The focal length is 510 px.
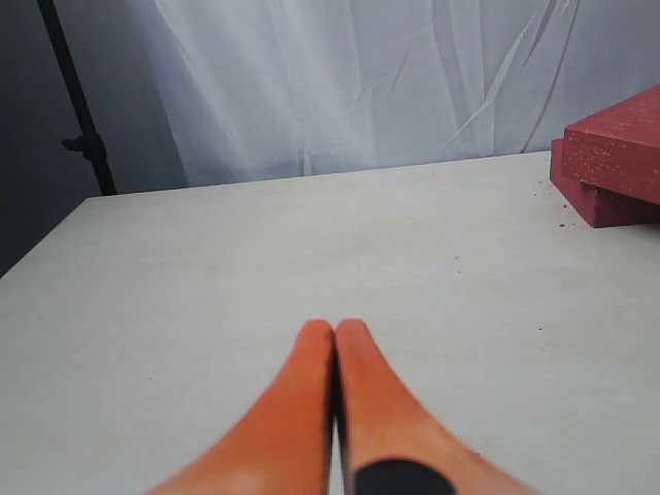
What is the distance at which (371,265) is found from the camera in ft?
1.647

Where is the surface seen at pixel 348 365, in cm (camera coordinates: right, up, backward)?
(0.4, -2.6, -9.3)

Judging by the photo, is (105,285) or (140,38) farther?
(140,38)

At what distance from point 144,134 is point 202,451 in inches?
22.51

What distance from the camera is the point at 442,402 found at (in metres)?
0.344

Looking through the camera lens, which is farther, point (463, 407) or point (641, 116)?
point (641, 116)

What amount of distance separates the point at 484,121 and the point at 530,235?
8.99 inches

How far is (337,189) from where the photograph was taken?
67.1cm

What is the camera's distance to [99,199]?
2.459ft

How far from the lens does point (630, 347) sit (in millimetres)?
366

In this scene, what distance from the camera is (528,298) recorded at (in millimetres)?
427

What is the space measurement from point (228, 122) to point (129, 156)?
200 mm

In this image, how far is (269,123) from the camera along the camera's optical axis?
2.345ft

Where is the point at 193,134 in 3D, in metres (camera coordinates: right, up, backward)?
(-0.195, 0.130, -0.737)

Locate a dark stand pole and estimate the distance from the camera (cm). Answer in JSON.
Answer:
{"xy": [77, 103], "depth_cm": 75.5}

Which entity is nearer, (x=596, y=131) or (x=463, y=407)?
(x=463, y=407)

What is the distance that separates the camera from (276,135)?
2.370ft

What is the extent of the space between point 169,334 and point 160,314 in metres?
0.037
